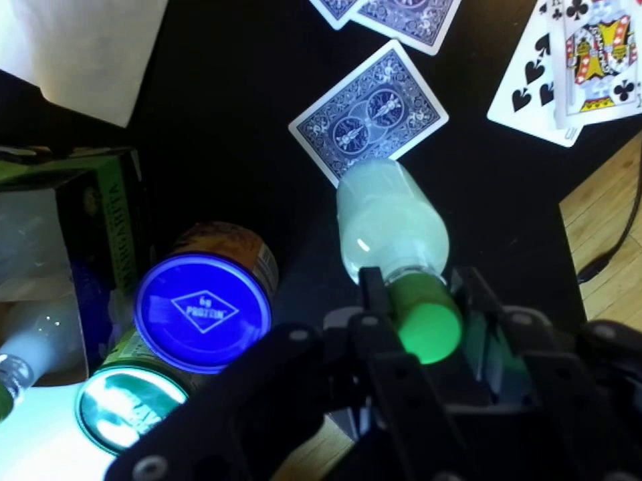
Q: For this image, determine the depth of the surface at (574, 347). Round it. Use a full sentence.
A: The distance from the camera to the surface at (574, 347) is 12 cm.
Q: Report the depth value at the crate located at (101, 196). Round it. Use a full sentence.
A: The crate located at (101, 196) has a depth from the camera of 28 cm.
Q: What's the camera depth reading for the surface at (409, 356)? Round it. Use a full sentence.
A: The surface at (409, 356) appears at a camera distance of 10 cm.
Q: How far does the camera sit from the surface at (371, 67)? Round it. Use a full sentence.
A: The surface at (371, 67) sits 31 cm from the camera.
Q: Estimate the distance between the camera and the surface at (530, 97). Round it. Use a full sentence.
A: The image puts the surface at (530, 97) at a depth of 31 cm.
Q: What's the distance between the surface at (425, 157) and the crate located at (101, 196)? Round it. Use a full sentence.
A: The direct distance between the surface at (425, 157) and the crate located at (101, 196) works out to 20 cm.
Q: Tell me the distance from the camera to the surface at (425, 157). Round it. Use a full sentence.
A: From the lens, the surface at (425, 157) is about 33 cm away.
